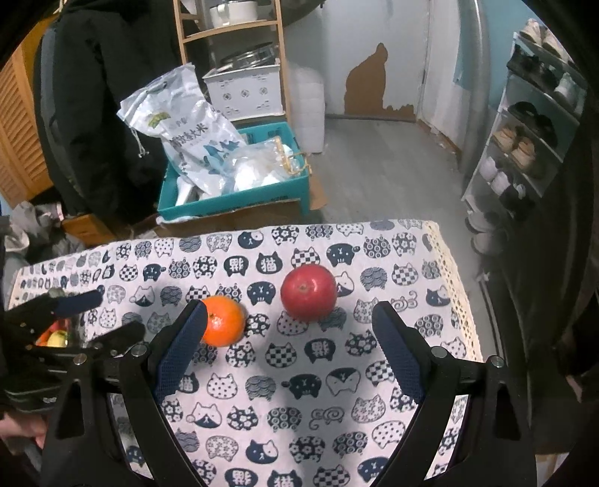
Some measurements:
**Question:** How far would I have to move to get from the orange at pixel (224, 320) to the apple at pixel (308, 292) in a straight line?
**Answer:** 10.5 cm

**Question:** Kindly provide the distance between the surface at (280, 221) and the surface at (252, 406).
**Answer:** 41.2 cm

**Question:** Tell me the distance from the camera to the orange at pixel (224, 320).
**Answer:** 25.4 cm

